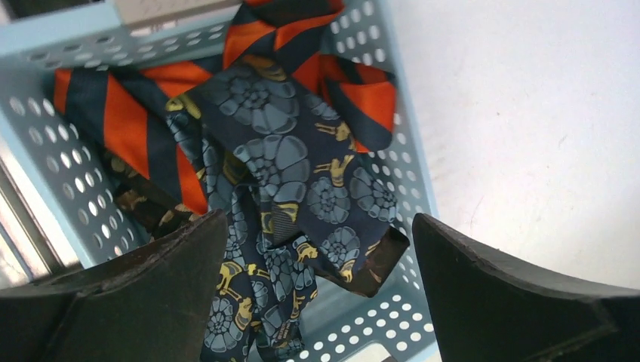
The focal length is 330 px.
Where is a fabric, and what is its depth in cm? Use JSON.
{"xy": [223, 132], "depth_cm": 17.4}
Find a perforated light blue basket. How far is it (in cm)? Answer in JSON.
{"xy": [81, 37], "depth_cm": 14.7}
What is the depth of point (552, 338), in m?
0.060
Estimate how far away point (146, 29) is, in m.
0.166
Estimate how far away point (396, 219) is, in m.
0.283
